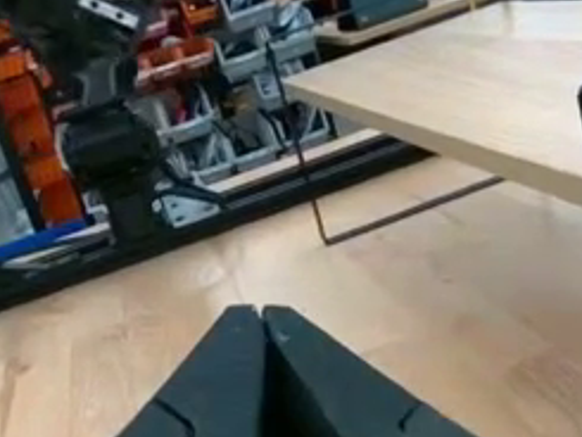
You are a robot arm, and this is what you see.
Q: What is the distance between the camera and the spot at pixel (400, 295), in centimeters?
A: Along the camera's viewing axis, the spot at pixel (400, 295) is 54.7cm out.
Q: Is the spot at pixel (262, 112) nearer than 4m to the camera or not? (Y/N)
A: Y.
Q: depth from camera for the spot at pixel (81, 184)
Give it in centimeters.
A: The camera is separated from the spot at pixel (81, 184) by 72.6cm.
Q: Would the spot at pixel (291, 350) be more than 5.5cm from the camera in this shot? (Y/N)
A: Y.
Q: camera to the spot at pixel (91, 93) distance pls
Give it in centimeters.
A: The spot at pixel (91, 93) sits 68.3cm from the camera.
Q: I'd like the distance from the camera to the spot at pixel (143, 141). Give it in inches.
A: The range from the camera to the spot at pixel (143, 141) is 28.5in.
